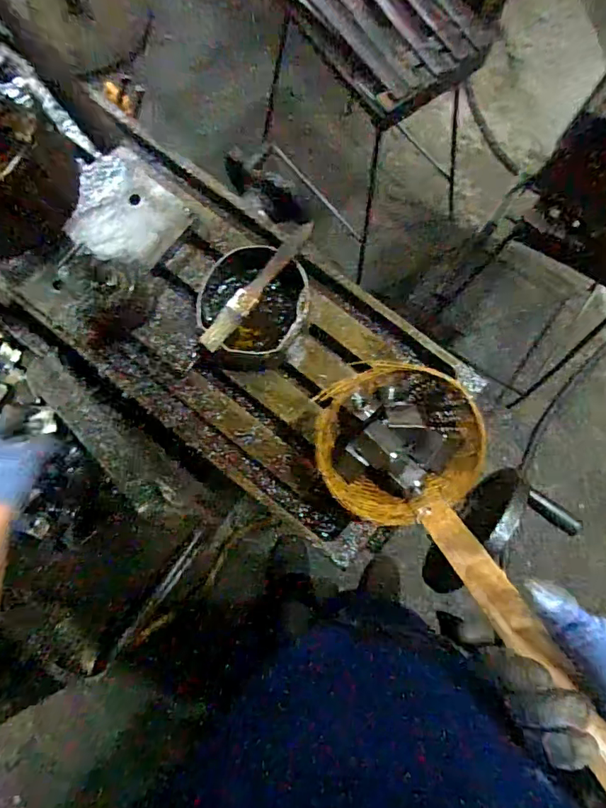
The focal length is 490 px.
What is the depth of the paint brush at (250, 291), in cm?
45.5
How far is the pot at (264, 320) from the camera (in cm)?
48.1
